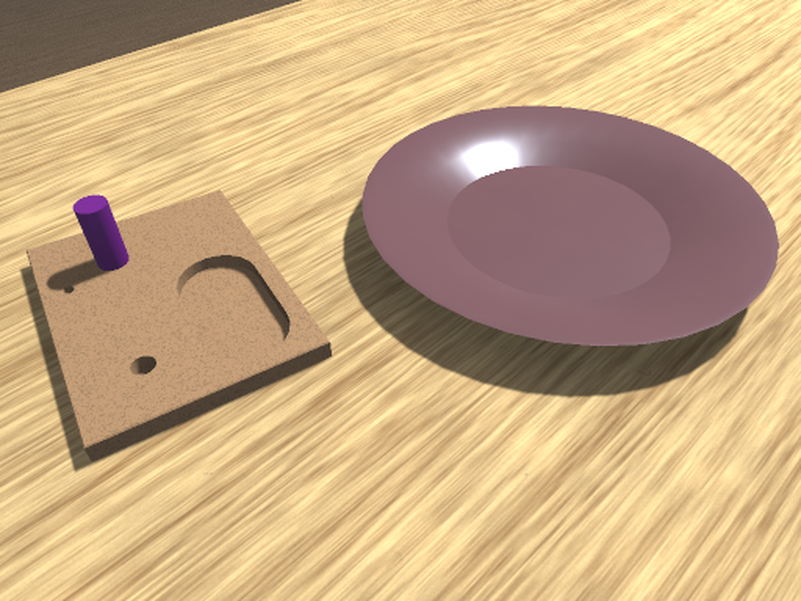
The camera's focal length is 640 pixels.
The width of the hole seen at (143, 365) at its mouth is 0.009 m.
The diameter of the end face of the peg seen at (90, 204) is 0.012 m.
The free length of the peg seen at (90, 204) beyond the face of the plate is 0.028 m.
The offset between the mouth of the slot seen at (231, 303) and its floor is 0.005 m.
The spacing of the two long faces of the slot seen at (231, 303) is 0.032 m.
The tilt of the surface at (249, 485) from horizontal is 0°.
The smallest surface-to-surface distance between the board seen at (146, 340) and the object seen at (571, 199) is 0.035 m.
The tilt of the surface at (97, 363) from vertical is 90°.
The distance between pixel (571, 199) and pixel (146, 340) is 0.195 m.
